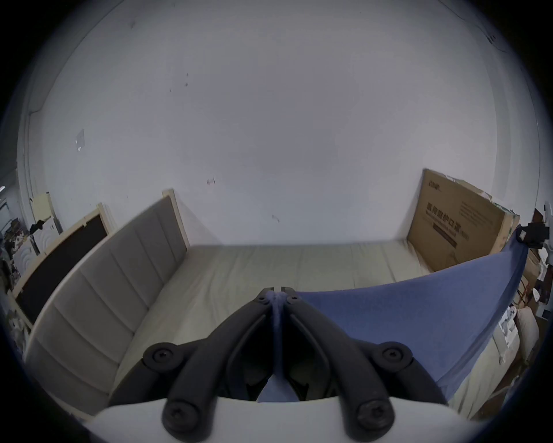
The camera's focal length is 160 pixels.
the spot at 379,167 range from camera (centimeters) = 73.1
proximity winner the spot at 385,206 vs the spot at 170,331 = spot at 170,331
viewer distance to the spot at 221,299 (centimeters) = 61.4
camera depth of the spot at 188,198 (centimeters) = 84.3
